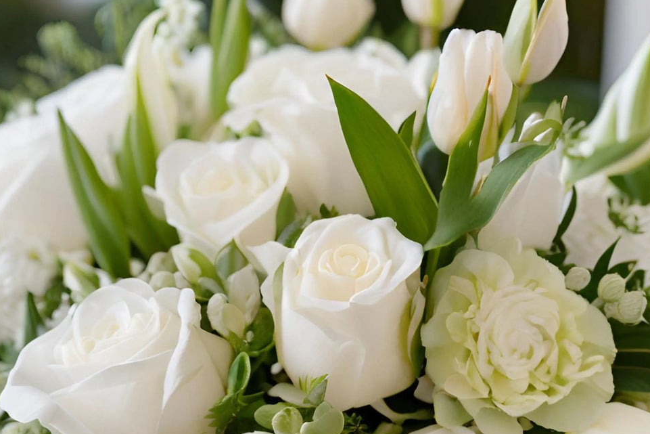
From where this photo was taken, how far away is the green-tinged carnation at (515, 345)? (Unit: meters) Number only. 0.477
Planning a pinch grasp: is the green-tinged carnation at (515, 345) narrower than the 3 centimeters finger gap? no
